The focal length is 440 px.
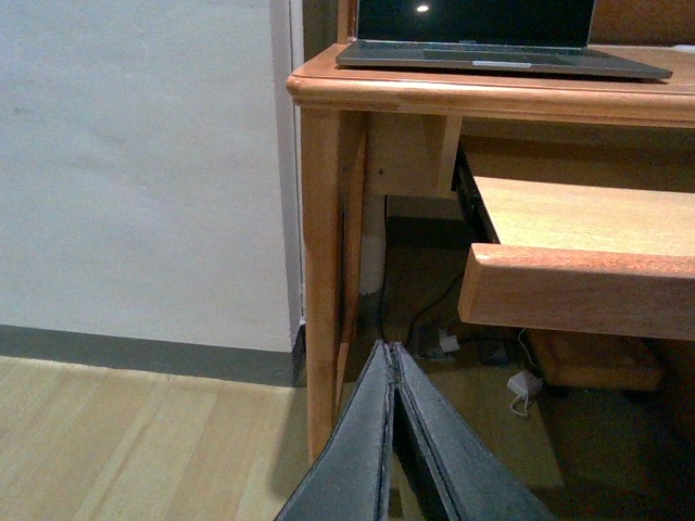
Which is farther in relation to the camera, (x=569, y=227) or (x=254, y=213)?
(x=254, y=213)

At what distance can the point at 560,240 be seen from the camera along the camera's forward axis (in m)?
0.290

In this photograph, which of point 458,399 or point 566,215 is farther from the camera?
point 458,399

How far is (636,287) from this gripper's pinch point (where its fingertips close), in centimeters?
20.1

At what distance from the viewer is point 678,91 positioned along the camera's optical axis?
0.351m

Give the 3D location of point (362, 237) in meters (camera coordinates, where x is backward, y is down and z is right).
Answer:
(-1.051, -0.071, 0.036)

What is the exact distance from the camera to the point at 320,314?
1.712 ft

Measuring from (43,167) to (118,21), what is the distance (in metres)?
0.297

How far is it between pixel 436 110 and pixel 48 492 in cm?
91.5

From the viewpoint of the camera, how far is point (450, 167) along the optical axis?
39.9 cm

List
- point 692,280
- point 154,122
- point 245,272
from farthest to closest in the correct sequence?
point 245,272 > point 154,122 > point 692,280

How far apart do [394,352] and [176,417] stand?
0.930 meters

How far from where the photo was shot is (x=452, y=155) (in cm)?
39.4

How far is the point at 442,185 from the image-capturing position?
40.8 centimetres

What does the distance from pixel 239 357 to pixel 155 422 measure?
209 mm

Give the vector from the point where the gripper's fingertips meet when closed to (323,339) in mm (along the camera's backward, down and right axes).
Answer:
(-442, 69, -39)

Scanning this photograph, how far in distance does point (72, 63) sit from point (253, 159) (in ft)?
0.987

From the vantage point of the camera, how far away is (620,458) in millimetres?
858

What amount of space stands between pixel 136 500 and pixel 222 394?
0.816 ft

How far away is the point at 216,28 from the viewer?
2.030 feet

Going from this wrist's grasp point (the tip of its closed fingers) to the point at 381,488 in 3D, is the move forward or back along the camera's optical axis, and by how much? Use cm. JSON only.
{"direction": "back", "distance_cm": 4.1}

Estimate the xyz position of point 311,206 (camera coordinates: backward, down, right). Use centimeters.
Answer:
(-44.4, -6.1, -3.7)

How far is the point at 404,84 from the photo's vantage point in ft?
1.164

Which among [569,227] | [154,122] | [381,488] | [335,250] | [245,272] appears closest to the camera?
[381,488]

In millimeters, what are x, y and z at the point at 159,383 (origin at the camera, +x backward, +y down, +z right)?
(-960, 261, -419)

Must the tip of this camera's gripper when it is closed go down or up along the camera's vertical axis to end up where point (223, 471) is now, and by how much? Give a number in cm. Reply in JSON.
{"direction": "down", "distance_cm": 36.5}

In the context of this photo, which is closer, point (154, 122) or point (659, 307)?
point (659, 307)
